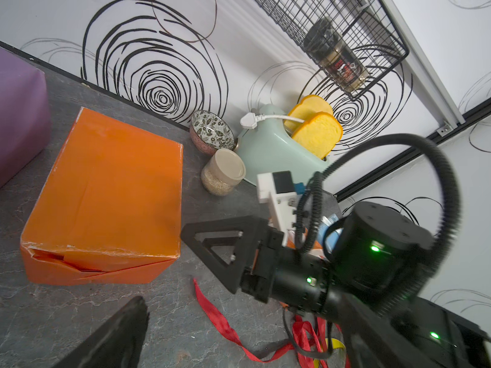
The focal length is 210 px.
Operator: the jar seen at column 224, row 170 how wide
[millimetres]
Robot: 74
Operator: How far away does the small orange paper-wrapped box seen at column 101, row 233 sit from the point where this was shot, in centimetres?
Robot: 20.8
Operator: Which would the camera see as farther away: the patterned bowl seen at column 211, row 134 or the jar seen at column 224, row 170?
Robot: patterned bowl
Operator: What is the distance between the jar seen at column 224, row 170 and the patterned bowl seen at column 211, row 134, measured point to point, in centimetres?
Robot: 16.7
